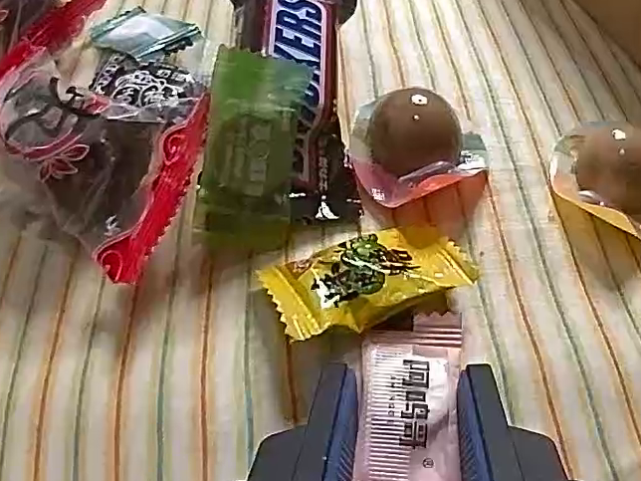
**To bring the pink snack packet seen at (405, 460) toward the green packet seen at (256, 96), should the gripper drag it leftward in the image?**
yes

**If the robot must leave behind whichever item appears nearer the bottom of the photo, which of the pink snack packet seen at (405, 460) or the green packet seen at (256, 96) does it take?**
the green packet

**If a robot correctly reported which side of the pink snack packet seen at (405, 460) the green packet seen at (256, 96) is on, what did it report, left or right?**
left

**If the image were displayed upside down on a monitor, which of the pink snack packet seen at (405, 460) or the yellow packet seen at (360, 280) would a viewer see further down the screen?**
the yellow packet

